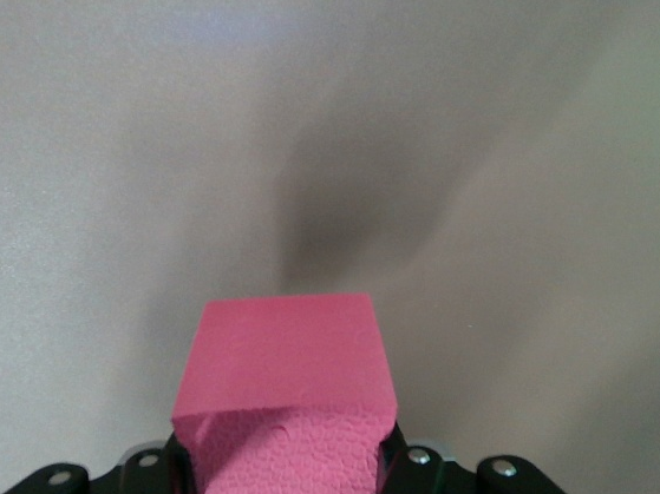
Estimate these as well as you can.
how much deeper in the frame is the spot at pixel (x=483, y=192) than the spot at pixel (x=77, y=38)

6.6 cm.

What distance is the spot at pixel (x=603, y=251) from the camera at?

27.2 cm.

Determine whether the spot at pixel (x=50, y=106) is located at a distance greater than 30 cm from the camera. (Y/N)

N.

camera to the spot at pixel (x=531, y=176) distance pls

24.1 cm.

What's the spatial distance between the spot at pixel (x=621, y=165) and the spot at pixel (x=603, y=251)?

5.3 cm.

Give me the range from the camera to the spot at pixel (x=328, y=217).

22.7 cm.

Between the spot at pixel (x=50, y=106) and the spot at pixel (x=531, y=176), what's the distance?

22.8 cm.

